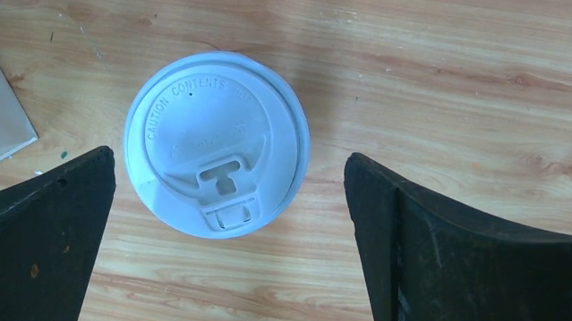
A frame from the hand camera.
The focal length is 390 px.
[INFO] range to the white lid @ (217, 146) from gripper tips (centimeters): 0.6
